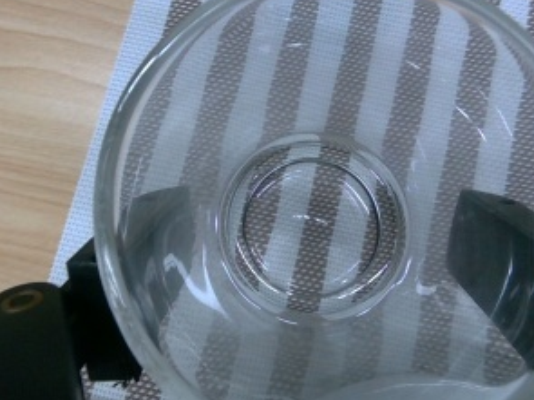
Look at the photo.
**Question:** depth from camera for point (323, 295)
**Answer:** 11.9 centimetres

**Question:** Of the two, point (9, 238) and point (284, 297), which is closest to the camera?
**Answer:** point (284, 297)

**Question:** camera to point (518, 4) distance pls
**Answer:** 14.6 centimetres

